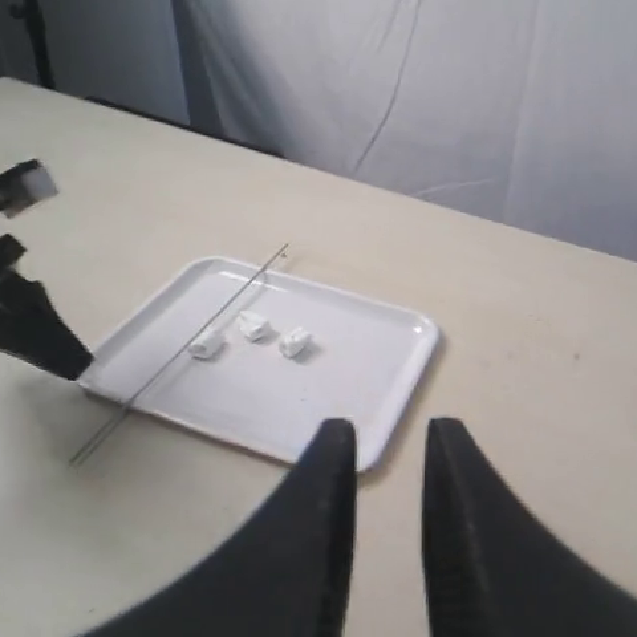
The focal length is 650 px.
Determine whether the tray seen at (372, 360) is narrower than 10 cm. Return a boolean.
False

